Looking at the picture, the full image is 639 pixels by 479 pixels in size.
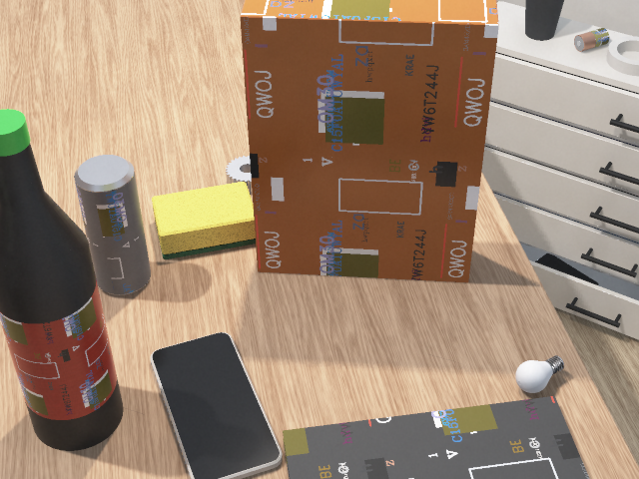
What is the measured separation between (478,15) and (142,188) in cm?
44.8

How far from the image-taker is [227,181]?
1099 mm

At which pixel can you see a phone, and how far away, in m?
[215,409], 0.858 m

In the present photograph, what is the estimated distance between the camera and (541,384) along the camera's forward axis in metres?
0.863

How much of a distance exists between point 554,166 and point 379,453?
1.406 meters

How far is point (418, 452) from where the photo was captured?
818 millimetres

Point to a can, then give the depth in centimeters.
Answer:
(113, 224), 91.2 centimeters

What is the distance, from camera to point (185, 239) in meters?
1.002

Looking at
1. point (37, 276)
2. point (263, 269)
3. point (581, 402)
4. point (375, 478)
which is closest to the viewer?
point (37, 276)

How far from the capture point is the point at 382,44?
2.686ft

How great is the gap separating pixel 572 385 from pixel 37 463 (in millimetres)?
457

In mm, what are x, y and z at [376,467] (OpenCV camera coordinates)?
(46, 181, 808)

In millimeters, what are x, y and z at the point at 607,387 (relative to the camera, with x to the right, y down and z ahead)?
(599, 308, 2114)

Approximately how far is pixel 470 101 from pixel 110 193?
1.052 feet

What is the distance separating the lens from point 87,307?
75.7 centimetres

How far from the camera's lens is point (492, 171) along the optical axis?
219.4 centimetres

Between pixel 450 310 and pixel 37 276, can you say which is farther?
pixel 450 310

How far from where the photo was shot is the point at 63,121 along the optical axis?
119.8 centimetres

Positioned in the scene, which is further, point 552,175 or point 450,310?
point 552,175
